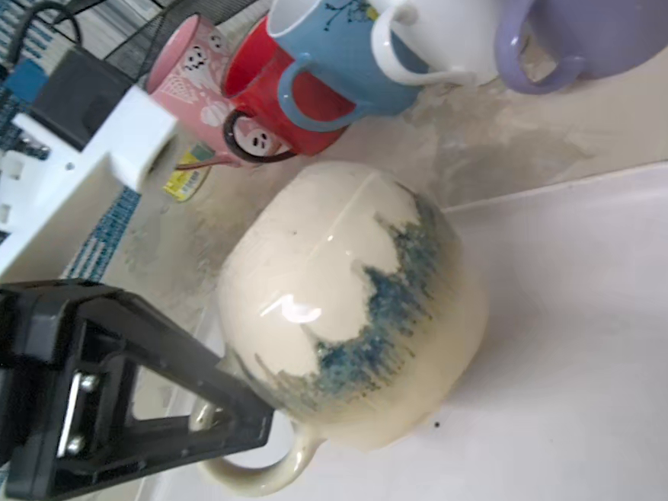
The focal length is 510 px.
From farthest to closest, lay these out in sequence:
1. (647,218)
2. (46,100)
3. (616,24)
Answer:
(616,24) → (647,218) → (46,100)

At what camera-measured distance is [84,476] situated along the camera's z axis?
183 mm

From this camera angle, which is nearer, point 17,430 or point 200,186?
point 17,430

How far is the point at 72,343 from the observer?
0.583ft

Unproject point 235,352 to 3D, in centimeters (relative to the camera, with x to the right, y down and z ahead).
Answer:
(-3.6, 3.6, 19.2)

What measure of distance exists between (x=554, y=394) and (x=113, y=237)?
746 millimetres

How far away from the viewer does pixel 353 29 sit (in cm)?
33.9

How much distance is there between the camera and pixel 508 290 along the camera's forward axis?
10.04 inches

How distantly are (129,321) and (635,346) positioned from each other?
196 millimetres

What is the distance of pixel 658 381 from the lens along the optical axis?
189mm

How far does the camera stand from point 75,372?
17.8cm

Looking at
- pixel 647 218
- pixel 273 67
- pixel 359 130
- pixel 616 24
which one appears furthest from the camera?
pixel 359 130

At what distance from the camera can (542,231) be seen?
0.26 m

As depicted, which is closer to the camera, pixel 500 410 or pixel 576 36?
pixel 500 410

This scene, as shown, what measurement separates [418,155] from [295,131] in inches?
4.84

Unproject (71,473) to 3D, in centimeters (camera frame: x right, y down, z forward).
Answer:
(-9.2, 7.4, 18.2)

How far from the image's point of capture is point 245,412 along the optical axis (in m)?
0.20

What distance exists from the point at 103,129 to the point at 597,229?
214 millimetres

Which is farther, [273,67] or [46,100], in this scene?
[273,67]

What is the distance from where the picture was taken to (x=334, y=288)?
0.554 feet

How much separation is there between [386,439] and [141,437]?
94mm

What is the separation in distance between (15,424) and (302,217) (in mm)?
113

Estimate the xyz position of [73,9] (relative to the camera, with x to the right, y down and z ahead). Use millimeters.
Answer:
(-314, -273, 657)
